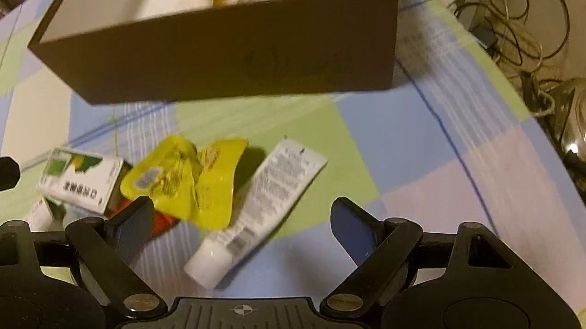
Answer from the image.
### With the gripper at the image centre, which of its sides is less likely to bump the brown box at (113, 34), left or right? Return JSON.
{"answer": "right"}

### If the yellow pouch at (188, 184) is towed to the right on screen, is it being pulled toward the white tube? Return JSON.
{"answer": "yes"}

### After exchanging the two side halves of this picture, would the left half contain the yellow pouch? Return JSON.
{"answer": "no"}

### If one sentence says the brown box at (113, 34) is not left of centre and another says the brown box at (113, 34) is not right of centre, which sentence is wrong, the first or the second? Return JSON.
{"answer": "the first"}

